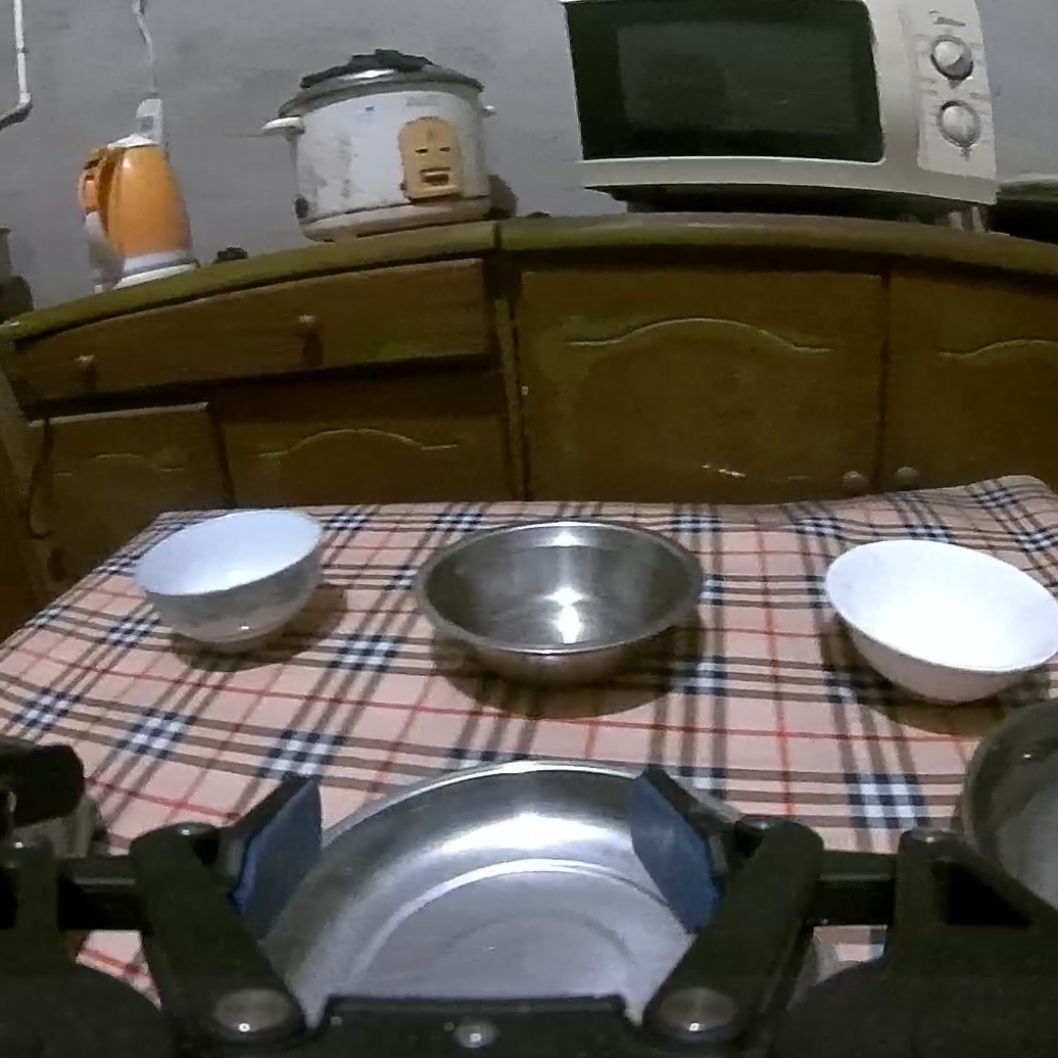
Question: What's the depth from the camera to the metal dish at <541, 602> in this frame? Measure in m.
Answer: about 0.500 m

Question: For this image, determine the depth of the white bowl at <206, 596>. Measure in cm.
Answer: about 43.8 cm

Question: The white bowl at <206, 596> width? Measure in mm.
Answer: about 109 mm

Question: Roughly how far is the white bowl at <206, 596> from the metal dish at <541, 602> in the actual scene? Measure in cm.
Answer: about 21.4 cm

